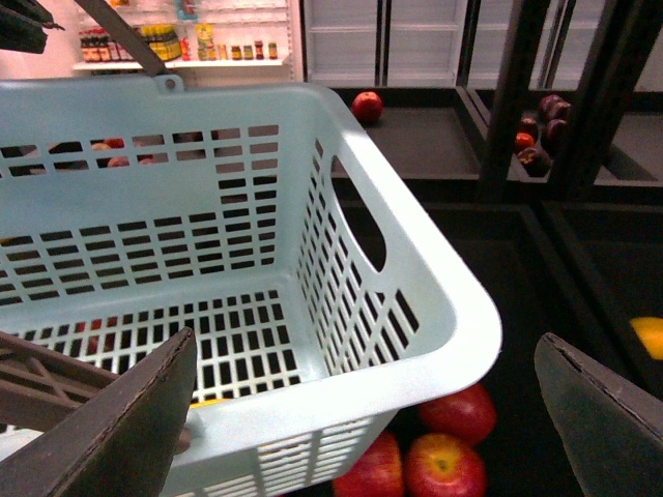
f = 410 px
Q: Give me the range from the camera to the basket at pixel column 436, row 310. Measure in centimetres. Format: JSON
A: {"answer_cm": 18.2}
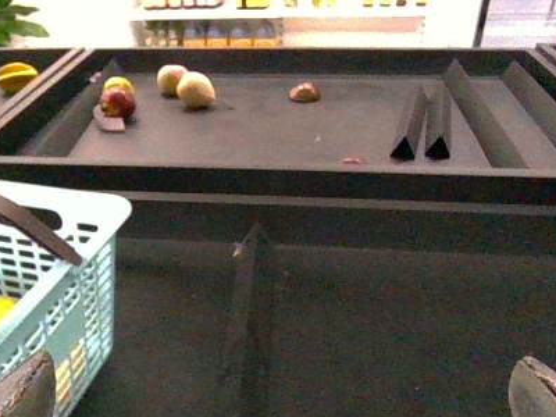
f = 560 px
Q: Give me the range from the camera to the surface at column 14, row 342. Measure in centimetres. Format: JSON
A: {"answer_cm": 37.2}
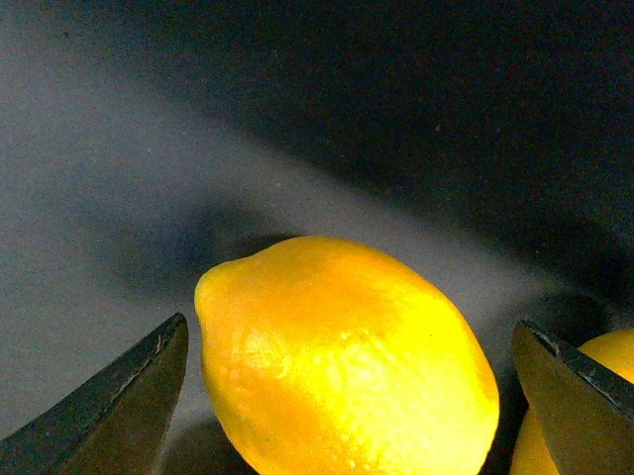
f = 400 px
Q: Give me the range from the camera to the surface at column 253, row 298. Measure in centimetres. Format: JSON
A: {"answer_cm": 8.4}
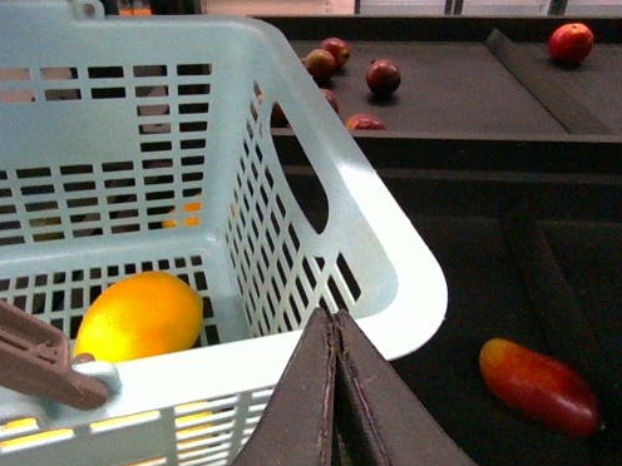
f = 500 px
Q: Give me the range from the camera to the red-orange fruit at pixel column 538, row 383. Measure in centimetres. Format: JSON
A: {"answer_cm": 50.5}
